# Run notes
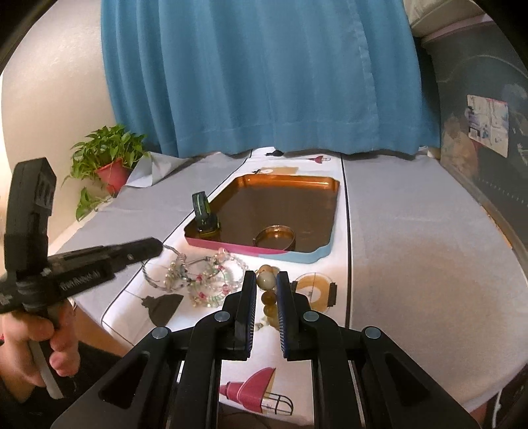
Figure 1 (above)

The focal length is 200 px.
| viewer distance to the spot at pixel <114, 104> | 66.4 centimetres. |
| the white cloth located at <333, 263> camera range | 25.0 centimetres. |
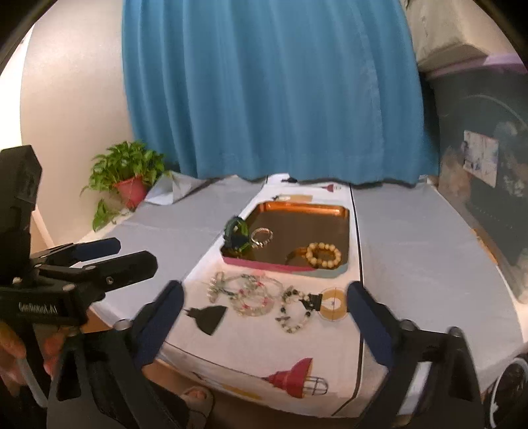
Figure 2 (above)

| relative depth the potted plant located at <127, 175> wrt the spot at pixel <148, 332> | 62.7 centimetres. |
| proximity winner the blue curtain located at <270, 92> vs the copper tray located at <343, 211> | The copper tray. |
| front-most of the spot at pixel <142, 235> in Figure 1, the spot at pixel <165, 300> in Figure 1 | The spot at pixel <165, 300> in Figure 1. |
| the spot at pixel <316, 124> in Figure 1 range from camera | 54.8 centimetres. |
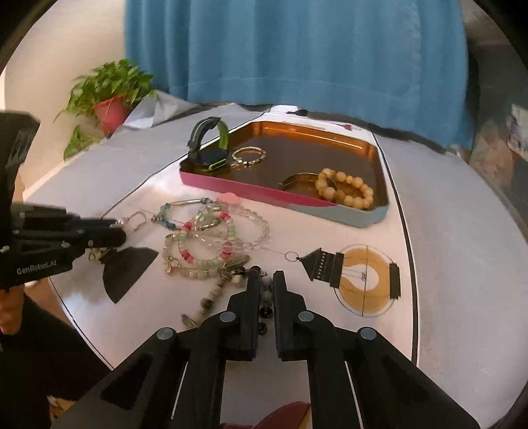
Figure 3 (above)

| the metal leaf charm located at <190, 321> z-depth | 10.9 centimetres. |
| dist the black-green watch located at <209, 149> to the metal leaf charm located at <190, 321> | 23.3 centimetres. |
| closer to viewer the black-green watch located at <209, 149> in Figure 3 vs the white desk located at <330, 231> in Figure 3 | The white desk. |
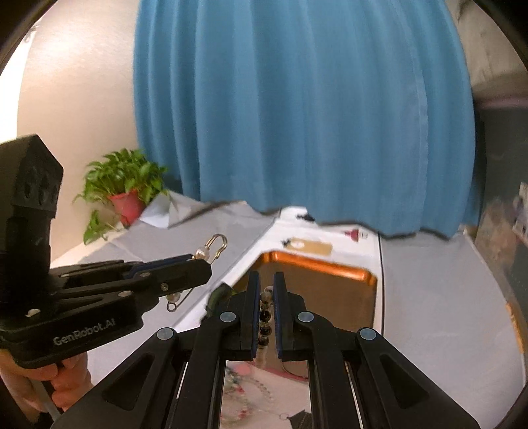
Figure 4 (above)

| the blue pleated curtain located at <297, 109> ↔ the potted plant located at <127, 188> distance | 56.9 centimetres. |
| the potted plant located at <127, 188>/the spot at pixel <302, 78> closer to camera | The spot at pixel <302, 78>. |
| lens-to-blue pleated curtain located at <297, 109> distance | 52.1 centimetres. |
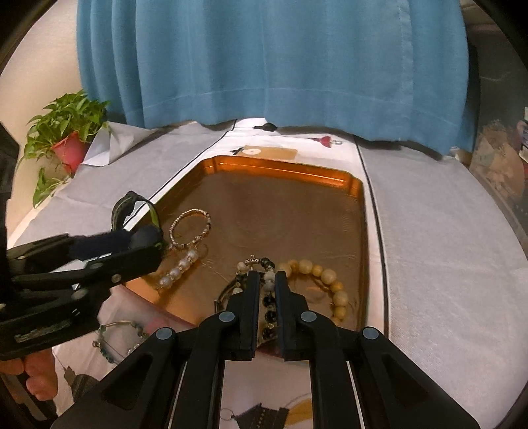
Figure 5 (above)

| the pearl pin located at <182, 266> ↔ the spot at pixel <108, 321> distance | 10.0 centimetres. |
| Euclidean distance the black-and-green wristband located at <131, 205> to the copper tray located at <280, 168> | 21.6 centimetres. |
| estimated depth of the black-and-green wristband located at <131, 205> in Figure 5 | 16.4 centimetres. |
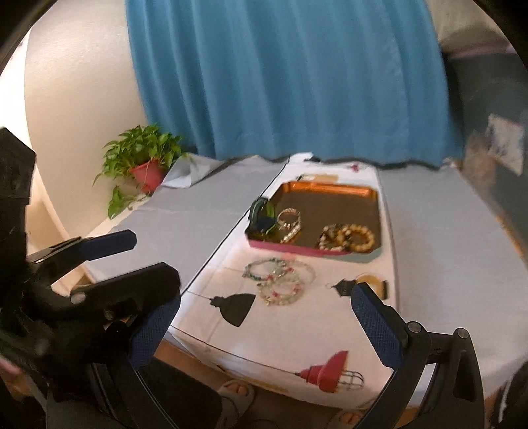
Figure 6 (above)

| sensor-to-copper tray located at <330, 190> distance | 50.2 centimetres. |
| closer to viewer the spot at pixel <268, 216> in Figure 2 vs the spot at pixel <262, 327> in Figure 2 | The spot at pixel <262, 327> in Figure 2. |
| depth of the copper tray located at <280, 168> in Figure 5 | 30.3 centimetres. |
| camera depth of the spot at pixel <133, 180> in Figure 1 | 69.3 centimetres. |
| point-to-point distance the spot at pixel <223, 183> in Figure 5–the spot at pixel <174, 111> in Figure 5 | 43.4 centimetres. |
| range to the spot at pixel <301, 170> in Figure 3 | 25.7 centimetres. |
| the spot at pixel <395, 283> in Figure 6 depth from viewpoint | 24.1 centimetres. |
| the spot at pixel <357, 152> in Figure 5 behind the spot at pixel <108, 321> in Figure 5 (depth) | 23.2 centimetres. |
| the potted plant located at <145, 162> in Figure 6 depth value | 70.4 centimetres. |
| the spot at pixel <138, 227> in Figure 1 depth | 42.3 centimetres. |
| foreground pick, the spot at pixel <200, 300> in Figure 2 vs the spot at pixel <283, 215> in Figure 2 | The spot at pixel <200, 300> in Figure 2. |
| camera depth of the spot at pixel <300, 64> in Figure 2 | 49.2 centimetres. |
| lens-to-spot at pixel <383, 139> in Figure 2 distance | 52.5 centimetres. |
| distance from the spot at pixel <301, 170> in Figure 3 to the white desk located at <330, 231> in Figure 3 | 11.6 centimetres. |
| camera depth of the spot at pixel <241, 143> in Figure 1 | 68.1 centimetres. |
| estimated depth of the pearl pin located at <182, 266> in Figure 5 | 17.8 centimetres. |
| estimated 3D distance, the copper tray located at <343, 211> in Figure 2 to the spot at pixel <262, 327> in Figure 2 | 36.3 centimetres. |
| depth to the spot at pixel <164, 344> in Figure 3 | 5.8 centimetres. |
